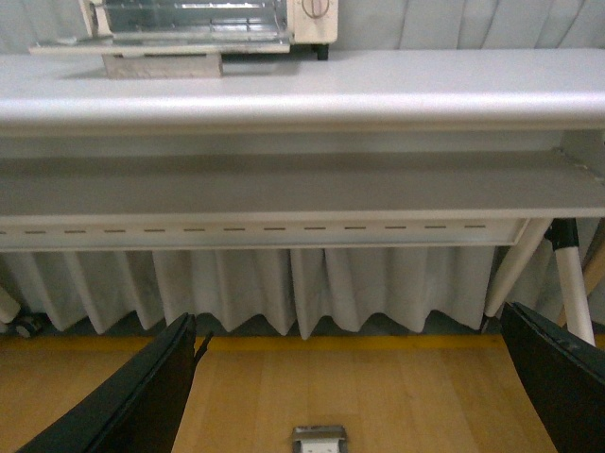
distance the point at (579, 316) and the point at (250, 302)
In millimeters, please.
About 732 millimeters
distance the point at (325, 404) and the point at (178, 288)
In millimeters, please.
About 449 millimeters
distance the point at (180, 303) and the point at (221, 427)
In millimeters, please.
About 315 millimeters
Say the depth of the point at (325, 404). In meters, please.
About 0.843 meters
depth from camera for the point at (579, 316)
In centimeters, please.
About 74.3 centimeters
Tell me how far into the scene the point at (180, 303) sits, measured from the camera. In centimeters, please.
About 95.8 centimeters
